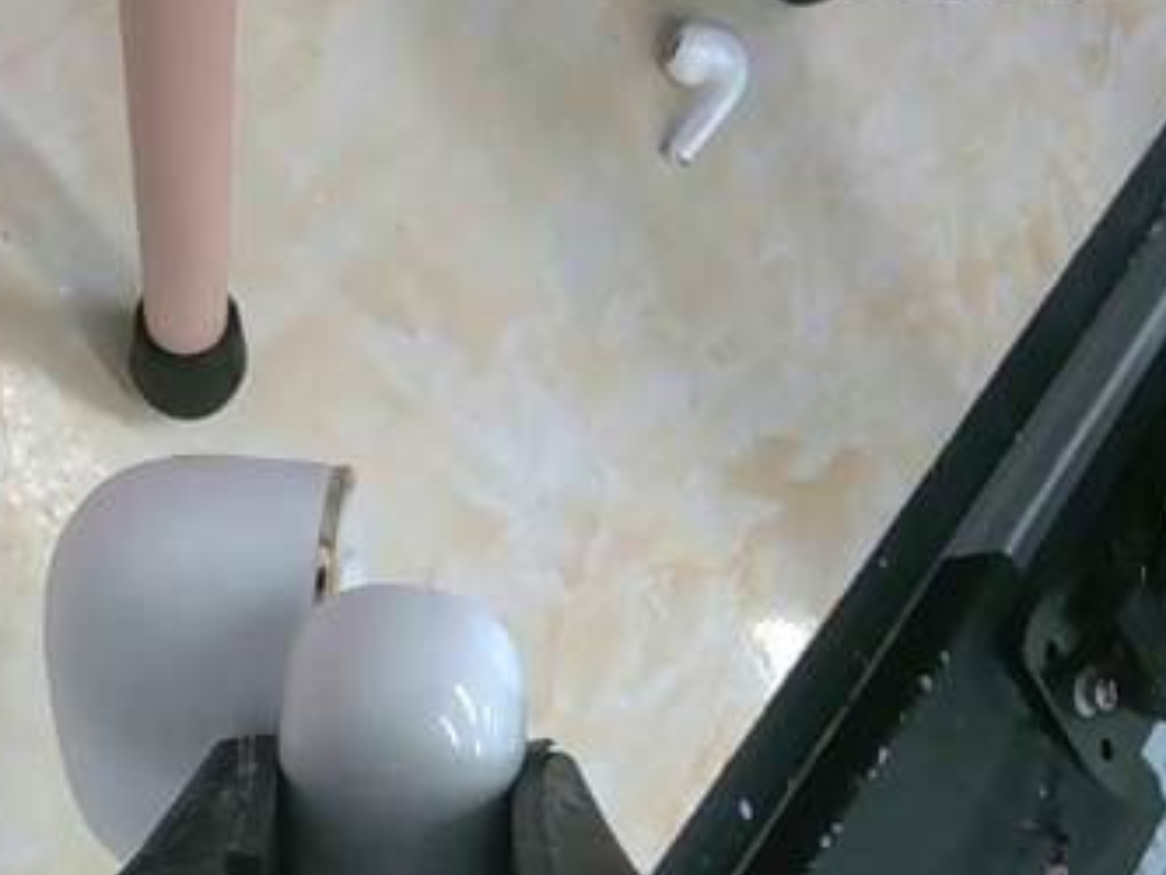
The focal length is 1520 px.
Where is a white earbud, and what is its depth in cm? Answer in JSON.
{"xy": [702, 54], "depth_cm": 33.7}
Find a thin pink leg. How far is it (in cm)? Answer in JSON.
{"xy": [176, 96], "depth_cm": 17.9}
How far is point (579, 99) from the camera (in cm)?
32.9
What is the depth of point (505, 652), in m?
0.132
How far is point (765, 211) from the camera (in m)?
0.363
